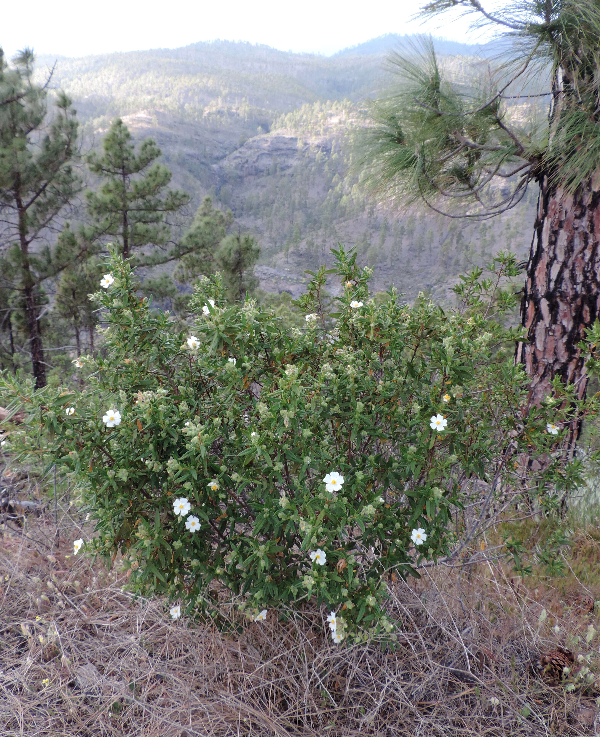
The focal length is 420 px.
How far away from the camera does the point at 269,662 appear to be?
1.54m

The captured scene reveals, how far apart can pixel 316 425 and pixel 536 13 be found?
2.40m

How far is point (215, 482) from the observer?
1353 millimetres

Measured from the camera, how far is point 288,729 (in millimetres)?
1479

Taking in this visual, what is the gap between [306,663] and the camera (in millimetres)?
1548

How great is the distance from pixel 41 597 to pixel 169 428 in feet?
4.49

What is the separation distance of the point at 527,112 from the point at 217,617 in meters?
3.19

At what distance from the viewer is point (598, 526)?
252 centimetres

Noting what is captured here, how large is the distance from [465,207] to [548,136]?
33.9 inches

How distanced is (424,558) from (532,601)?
783mm

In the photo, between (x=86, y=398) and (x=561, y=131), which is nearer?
(x=86, y=398)

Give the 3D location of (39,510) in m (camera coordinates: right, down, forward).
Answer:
(-1.86, 1.02, 3.03)

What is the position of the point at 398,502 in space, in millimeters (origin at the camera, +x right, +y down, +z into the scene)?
(361, 489, 1550)

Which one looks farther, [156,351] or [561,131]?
[561,131]

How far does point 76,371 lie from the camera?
10.3 m

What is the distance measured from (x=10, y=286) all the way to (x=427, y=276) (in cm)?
3585

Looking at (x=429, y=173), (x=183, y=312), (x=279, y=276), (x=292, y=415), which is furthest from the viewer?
(x=279, y=276)

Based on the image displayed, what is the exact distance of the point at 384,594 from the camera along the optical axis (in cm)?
137

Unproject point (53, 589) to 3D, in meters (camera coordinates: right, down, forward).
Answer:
(-1.21, 1.09, 2.09)

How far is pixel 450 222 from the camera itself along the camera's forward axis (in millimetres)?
3098

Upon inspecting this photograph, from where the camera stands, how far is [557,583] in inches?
82.7

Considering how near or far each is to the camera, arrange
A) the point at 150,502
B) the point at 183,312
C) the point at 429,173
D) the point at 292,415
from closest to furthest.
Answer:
the point at 292,415 < the point at 150,502 < the point at 429,173 < the point at 183,312

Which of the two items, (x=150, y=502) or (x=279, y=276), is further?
(x=279, y=276)
